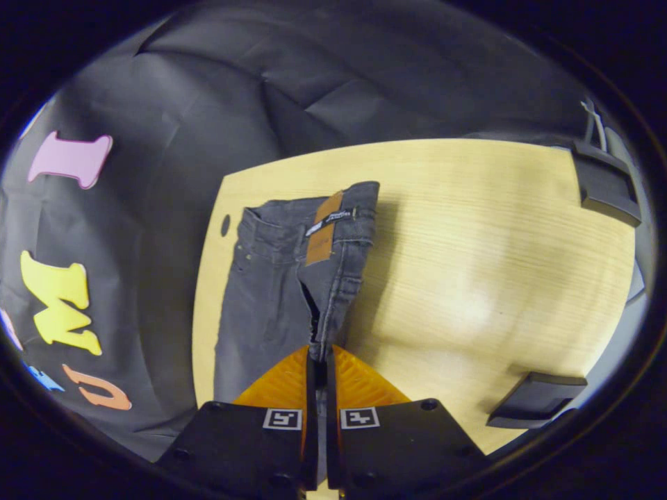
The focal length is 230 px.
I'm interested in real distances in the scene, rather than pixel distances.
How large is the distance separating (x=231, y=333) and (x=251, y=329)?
7.6 centimetres

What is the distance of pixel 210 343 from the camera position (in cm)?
46.8

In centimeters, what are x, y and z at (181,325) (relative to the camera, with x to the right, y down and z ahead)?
(-49.3, 28.0, 56.6)

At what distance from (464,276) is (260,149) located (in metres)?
0.706

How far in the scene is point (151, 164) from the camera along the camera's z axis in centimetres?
41.9

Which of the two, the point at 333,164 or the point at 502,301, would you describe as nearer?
the point at 502,301

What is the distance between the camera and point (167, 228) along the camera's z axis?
50.1 cm

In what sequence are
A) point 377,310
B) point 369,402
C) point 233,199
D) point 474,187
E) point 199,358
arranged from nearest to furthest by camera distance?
1. point 369,402
2. point 474,187
3. point 377,310
4. point 233,199
5. point 199,358

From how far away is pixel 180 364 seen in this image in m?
0.557

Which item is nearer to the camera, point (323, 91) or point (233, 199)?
point (233, 199)

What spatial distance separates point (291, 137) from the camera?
2.280ft

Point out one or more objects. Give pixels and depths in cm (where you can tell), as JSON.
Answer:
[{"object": "wooden table", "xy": [470, 263], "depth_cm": 13.6}, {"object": "black block", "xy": [606, 187]}]

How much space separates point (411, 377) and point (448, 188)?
171mm

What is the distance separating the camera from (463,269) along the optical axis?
139 mm

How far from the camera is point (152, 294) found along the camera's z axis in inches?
18.89

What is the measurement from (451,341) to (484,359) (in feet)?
0.105

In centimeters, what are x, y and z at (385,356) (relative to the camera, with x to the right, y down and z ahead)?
(4.5, 9.9, 16.2)

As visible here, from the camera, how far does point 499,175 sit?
12.5cm
